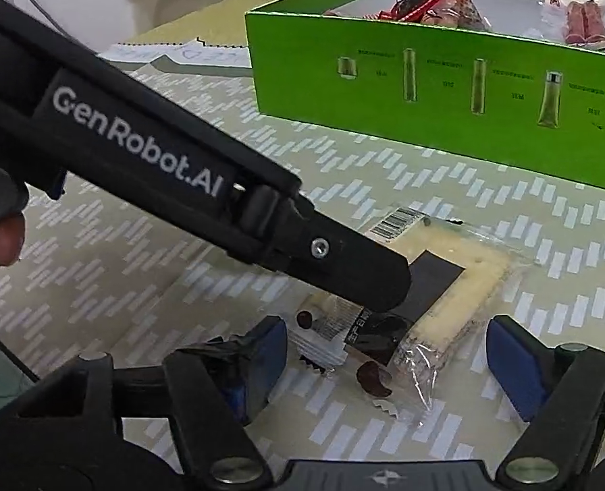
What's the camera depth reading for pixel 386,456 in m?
0.135 metres.
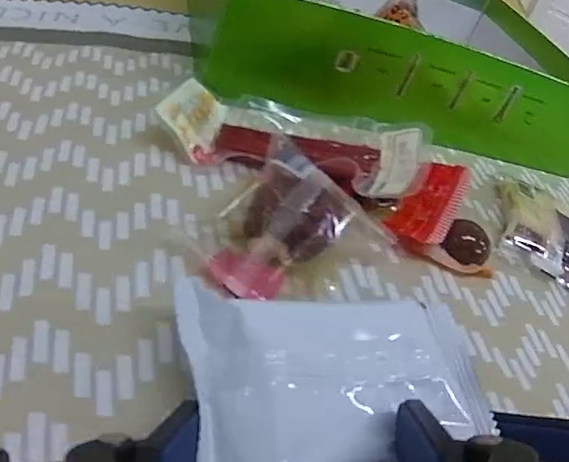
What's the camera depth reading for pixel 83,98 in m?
0.278 metres.
